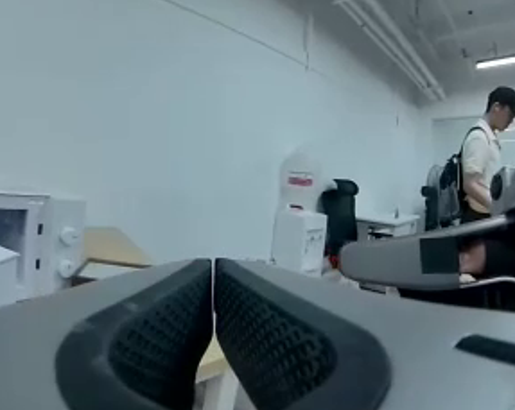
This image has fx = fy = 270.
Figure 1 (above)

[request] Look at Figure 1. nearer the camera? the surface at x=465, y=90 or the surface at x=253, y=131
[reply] surface at x=253, y=131
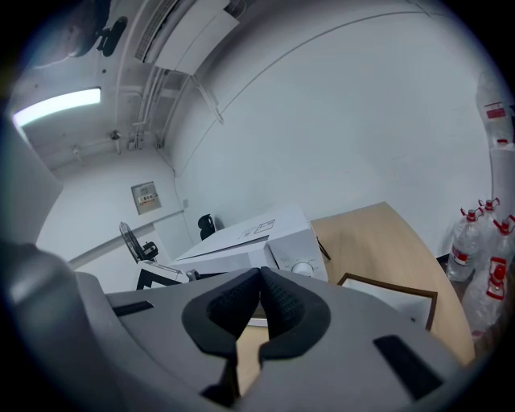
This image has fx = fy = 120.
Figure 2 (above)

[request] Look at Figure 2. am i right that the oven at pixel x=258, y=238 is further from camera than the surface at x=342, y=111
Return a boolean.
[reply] false
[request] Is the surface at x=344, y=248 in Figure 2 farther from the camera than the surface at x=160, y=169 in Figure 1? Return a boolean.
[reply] false
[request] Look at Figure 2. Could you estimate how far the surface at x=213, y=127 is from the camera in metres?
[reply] 1.35
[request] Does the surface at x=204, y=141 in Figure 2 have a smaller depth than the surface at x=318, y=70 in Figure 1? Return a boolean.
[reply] true
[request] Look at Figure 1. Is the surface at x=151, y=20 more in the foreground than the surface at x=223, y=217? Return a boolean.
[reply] true
